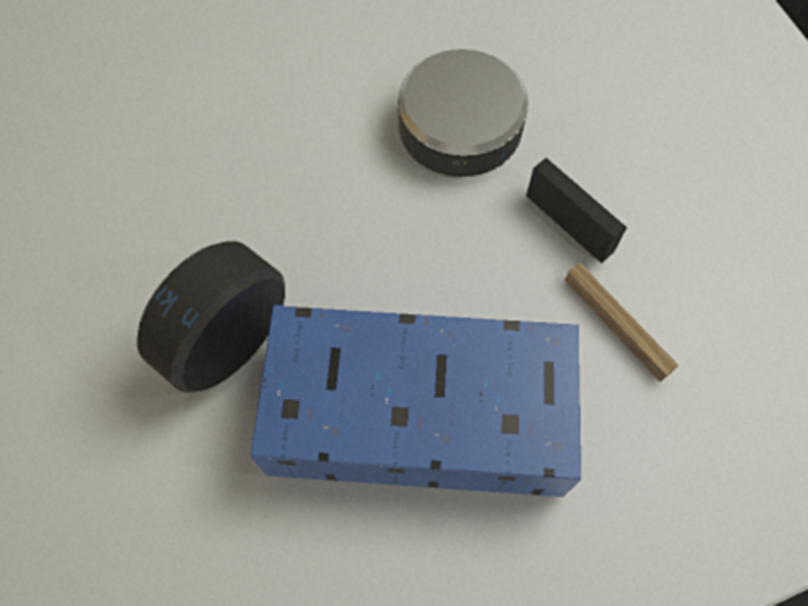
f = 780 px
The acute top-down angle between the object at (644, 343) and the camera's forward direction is 36°.
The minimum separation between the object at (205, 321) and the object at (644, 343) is 171 millimetres.
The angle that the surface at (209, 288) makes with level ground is 5°.
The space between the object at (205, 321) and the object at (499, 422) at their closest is 6 millimetres.
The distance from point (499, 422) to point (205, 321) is 158 millimetres.
